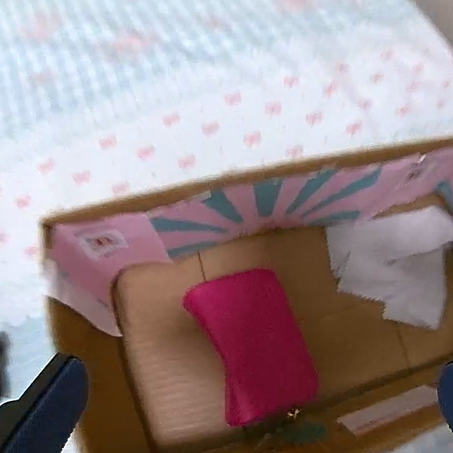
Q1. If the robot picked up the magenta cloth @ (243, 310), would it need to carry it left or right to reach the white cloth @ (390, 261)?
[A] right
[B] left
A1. [A] right

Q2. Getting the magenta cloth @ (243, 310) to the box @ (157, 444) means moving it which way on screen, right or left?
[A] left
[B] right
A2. [A] left

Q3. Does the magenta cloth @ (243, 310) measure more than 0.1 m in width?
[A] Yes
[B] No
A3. [B] No

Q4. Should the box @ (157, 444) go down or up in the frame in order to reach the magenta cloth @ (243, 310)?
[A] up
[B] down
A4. [A] up

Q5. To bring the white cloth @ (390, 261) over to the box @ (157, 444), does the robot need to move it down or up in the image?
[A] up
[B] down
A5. [B] down

